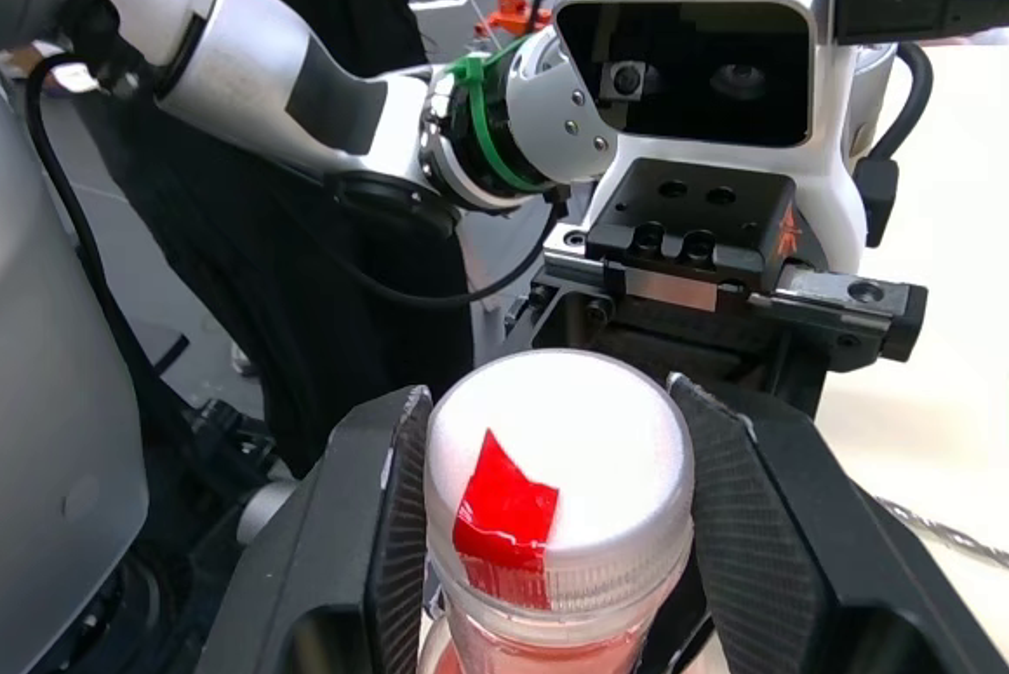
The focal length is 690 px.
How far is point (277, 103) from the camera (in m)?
0.289
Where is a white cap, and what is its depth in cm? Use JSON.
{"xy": [559, 453], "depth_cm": 8.7}
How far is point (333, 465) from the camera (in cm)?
7.3
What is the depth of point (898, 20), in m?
0.109
